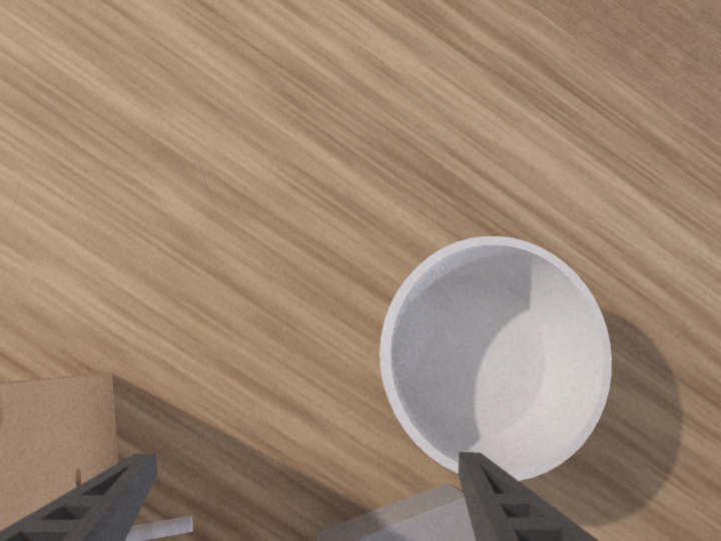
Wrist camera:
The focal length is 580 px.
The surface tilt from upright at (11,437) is 0 degrees.
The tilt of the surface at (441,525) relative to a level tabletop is 0 degrees.
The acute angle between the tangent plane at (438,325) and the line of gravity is 90 degrees.
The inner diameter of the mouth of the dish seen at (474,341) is 89mm.
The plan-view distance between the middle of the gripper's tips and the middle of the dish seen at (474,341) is 87mm.
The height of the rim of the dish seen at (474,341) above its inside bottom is 33mm.
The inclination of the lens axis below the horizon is 77 degrees.
